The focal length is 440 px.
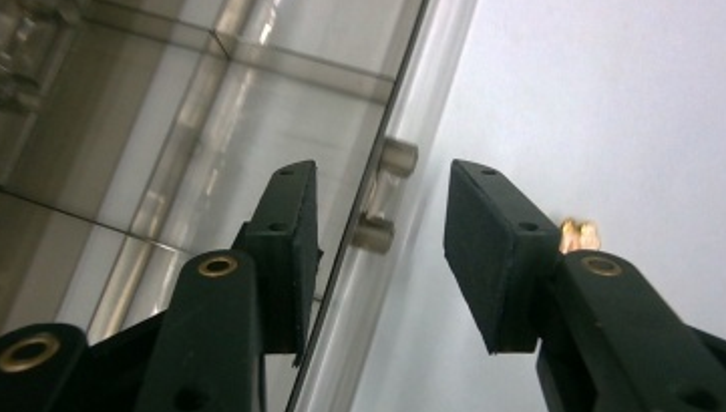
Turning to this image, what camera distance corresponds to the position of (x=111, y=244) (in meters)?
0.152

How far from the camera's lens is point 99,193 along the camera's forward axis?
0.156m

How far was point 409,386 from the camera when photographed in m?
0.135

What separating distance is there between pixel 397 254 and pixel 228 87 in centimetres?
8.9

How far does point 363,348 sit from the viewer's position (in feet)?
0.456

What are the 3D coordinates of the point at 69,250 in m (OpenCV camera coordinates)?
(-0.104, 0.016, 0.151)

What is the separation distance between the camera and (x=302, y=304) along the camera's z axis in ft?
0.259

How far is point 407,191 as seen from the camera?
15.0 centimetres

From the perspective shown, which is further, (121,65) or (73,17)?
(121,65)

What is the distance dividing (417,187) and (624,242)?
0.068 m

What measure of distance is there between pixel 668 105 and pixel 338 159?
0.114 meters

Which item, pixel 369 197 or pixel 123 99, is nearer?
pixel 369 197

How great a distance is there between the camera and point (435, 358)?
0.449ft

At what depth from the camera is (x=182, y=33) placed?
17.0cm

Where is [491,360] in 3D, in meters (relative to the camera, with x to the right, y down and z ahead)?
(0.040, 0.048, 0.136)

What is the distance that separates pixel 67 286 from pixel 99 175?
41 millimetres

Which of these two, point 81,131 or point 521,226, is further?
point 81,131

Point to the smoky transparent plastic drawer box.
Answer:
(177, 105)
